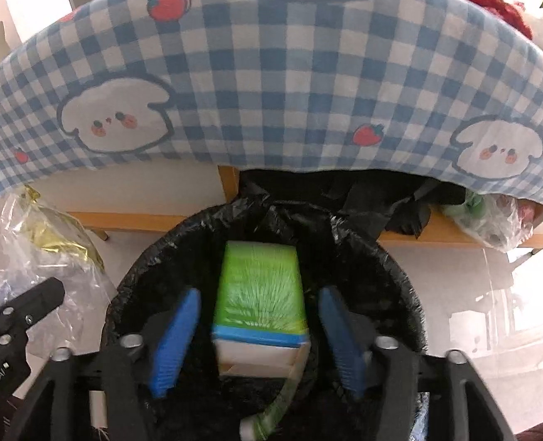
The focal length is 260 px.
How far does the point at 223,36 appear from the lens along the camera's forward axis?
11.5cm

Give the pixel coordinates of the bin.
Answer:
(393, 265)

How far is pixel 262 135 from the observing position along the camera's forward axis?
7.09 inches

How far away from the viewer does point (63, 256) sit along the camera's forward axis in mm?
115

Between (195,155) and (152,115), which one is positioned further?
(195,155)

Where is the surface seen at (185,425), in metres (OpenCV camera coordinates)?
(-0.086, 0.208, 0.187)

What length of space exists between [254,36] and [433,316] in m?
0.53

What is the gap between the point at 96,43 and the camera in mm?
107

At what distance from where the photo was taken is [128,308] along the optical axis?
19.7 cm

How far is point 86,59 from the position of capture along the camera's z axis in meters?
0.12

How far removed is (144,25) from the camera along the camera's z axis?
0.10 metres

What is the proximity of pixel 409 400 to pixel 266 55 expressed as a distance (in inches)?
6.52

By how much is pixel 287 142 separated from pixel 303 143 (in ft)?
0.04

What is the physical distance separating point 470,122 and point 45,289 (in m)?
0.31

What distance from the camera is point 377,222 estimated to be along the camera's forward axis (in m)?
0.31

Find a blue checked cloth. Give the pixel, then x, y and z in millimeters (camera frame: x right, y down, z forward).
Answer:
[256,82], at (-9, -85, 142)

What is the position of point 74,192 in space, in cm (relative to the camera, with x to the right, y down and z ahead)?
(-30.8, -4.6, 31.3)

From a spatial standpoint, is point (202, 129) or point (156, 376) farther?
point (202, 129)

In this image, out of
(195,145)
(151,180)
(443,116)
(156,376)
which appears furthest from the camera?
(151,180)
